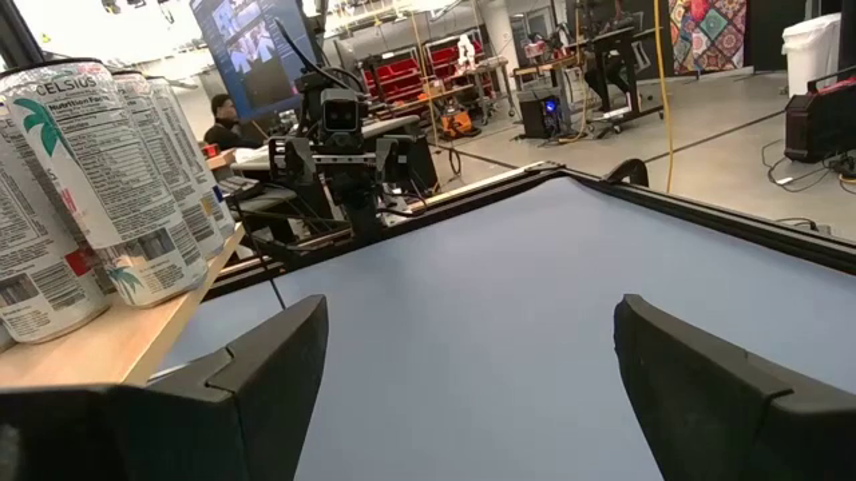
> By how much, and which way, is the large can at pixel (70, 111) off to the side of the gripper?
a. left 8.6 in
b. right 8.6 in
a.
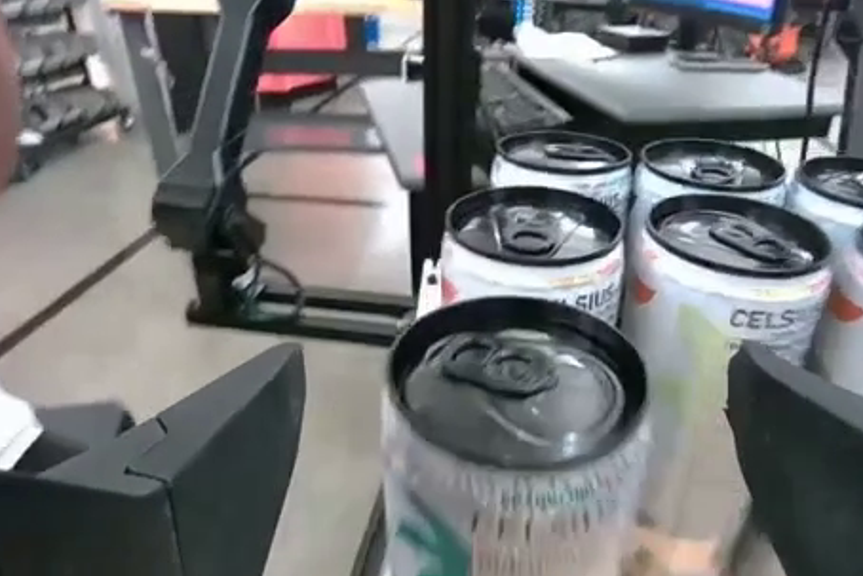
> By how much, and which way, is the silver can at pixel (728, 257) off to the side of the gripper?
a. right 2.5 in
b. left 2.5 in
a.
